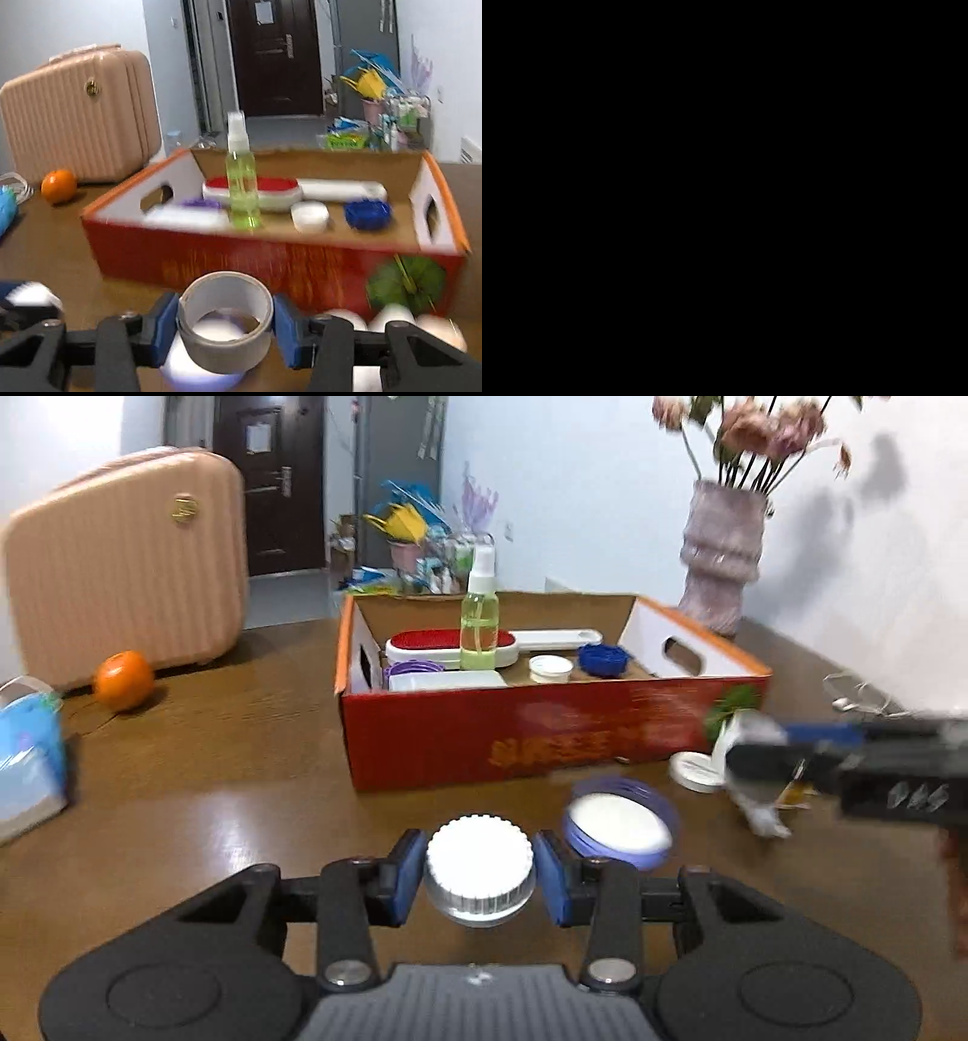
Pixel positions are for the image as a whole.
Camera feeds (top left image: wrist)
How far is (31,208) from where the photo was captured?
0.54 m

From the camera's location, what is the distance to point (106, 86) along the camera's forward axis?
51.0 cm

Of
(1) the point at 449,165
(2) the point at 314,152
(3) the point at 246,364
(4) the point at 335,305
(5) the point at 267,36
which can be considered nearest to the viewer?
(3) the point at 246,364

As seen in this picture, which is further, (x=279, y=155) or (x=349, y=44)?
(x=349, y=44)

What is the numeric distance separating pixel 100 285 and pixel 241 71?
4.55 m

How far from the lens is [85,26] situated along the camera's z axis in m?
2.55

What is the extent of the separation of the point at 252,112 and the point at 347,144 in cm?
234.4

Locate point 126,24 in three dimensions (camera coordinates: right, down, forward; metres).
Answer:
(-0.894, -1.378, 2.480)

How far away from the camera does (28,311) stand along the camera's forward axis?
6.63 inches

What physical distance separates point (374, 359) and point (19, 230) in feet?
1.73

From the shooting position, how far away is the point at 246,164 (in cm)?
37.0

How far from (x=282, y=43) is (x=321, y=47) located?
1.621ft

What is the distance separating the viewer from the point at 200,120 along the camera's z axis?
3658 millimetres

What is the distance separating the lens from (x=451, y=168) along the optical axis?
512mm

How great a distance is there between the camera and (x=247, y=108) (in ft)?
15.47

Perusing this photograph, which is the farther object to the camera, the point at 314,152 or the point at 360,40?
the point at 360,40

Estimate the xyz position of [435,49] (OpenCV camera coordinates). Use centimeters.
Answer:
(101.3, -77.3, 152.6)

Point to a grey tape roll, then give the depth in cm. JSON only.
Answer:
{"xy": [225, 321], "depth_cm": 25.1}
